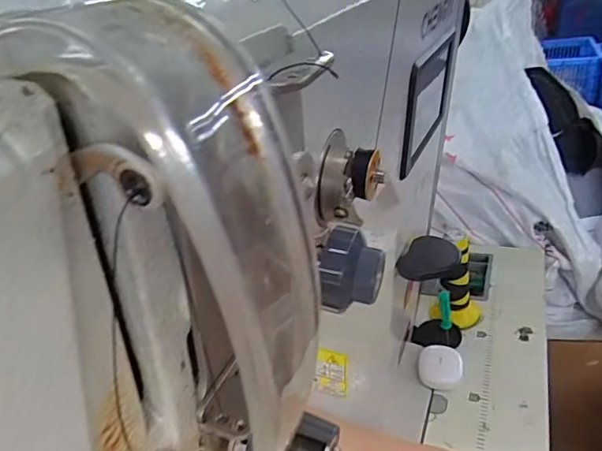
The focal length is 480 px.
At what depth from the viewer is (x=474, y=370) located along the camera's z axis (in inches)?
21.32

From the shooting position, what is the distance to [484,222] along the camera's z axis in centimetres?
74.2

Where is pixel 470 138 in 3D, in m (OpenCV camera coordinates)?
(0.271, -0.139, 0.770)

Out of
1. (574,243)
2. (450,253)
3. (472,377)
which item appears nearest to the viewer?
(450,253)

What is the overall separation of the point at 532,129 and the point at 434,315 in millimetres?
323

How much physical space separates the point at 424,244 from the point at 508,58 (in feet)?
1.69

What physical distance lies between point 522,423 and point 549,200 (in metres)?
0.36

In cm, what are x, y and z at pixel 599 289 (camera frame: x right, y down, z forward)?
(45.0, 9.7, 72.7)

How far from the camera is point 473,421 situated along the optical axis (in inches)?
19.30

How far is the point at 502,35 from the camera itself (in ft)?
2.46

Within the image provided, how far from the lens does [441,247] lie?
40.9 centimetres

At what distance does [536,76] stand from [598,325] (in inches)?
15.80

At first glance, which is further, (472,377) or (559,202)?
(559,202)

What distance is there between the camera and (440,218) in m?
0.77

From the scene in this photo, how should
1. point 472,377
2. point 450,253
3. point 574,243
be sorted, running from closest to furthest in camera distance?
point 450,253
point 472,377
point 574,243

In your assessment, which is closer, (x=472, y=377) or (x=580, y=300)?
(x=472, y=377)

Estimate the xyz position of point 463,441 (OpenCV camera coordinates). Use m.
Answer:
(0.158, 0.211, 0.470)

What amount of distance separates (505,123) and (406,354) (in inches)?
15.32

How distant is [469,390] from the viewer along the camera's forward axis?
51.9 cm

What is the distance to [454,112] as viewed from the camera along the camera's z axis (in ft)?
2.69

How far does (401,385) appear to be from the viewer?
54.1 centimetres

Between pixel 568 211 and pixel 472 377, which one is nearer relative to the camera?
pixel 472 377

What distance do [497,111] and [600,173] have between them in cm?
18.4
